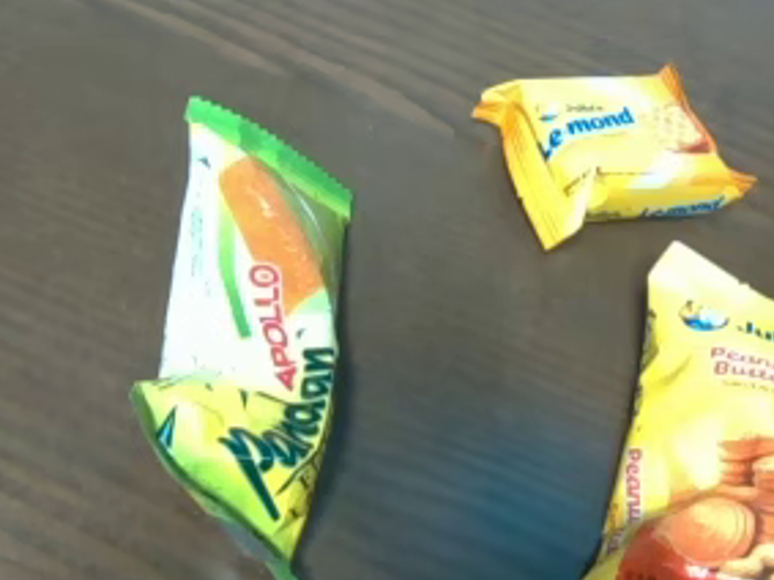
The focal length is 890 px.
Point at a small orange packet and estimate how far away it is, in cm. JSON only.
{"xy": [614, 151], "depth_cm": 28.2}
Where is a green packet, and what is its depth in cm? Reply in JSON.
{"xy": [244, 337], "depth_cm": 21.4}
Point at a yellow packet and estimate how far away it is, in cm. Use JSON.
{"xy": [726, 488], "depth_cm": 21.1}
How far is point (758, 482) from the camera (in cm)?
20.8
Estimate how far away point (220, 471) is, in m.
0.185
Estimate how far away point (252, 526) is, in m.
0.190
